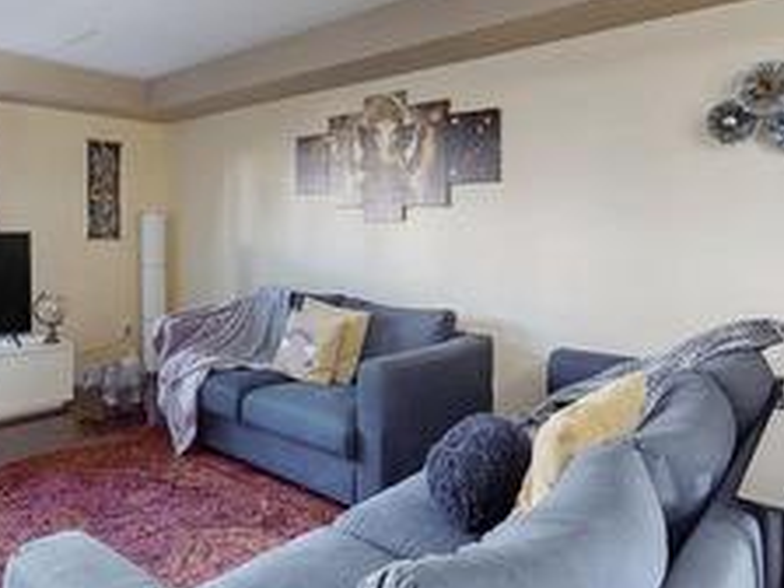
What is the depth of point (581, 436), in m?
1.455
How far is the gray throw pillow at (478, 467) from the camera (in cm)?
167.4
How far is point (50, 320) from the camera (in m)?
4.428
